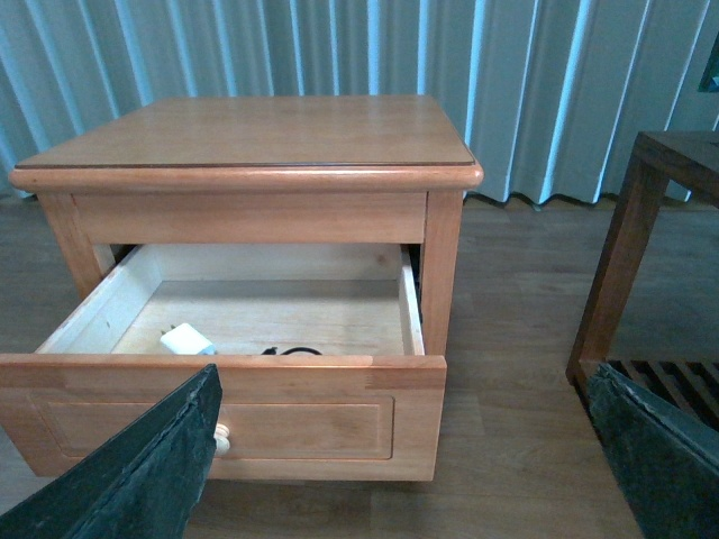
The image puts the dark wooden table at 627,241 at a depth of 68.8cm.
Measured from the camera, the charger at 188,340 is 50.2cm away.
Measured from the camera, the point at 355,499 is 65.9cm away.
